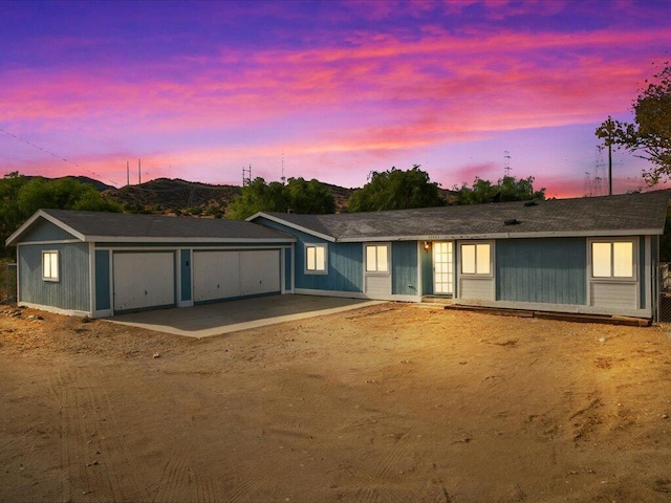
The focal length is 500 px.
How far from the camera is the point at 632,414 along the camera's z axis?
21.5ft

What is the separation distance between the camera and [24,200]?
95.5 ft

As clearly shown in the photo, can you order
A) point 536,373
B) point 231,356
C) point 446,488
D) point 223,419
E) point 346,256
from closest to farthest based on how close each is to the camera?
point 446,488
point 223,419
point 536,373
point 231,356
point 346,256

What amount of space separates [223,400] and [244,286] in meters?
13.6

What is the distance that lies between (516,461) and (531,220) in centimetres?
1258

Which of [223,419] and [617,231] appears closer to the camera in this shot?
[223,419]

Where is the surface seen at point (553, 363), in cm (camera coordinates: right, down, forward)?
(413, 212, 952)

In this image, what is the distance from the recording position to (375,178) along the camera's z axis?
5091cm

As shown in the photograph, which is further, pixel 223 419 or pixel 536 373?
pixel 536 373

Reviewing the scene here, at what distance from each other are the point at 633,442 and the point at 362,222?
16883 millimetres

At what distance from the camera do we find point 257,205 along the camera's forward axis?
153 ft

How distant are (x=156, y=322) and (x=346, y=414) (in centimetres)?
978

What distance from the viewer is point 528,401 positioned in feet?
23.6

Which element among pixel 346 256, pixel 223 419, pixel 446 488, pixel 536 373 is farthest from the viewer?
pixel 346 256

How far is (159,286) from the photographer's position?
17594mm

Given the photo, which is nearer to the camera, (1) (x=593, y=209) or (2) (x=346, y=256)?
(1) (x=593, y=209)

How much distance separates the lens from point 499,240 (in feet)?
53.1

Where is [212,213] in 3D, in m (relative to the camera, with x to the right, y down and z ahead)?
(-16.02, -4.98, 65.31)

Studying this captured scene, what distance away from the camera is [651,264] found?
13.5 m

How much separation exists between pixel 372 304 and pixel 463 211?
5.66 m

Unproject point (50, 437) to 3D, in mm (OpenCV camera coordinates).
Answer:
(-3366, 2200, 5938)

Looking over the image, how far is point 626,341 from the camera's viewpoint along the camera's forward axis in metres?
11.6

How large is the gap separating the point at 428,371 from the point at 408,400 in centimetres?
178
